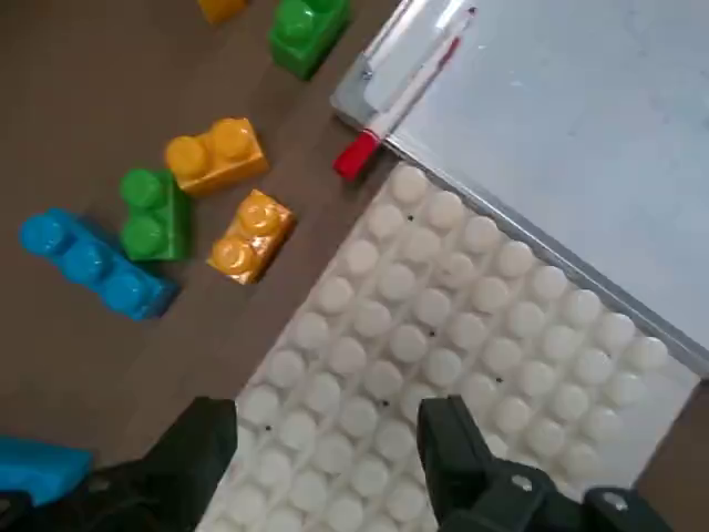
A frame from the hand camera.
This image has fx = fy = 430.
Measure the width of the green block at (156, 227) from the image. In centimetres, please. Reply in plain English.
I'd estimate 4.1 cm.
Measure the width of the blue block at (55, 235) from the image. In centimetres, please. Reply in plain English.
I'd estimate 3.4 cm.
Report the depth value at the blue block at (55, 235). In centimetres, please. Reply in plain English.
The camera is 27.8 cm from the blue block at (55, 235).
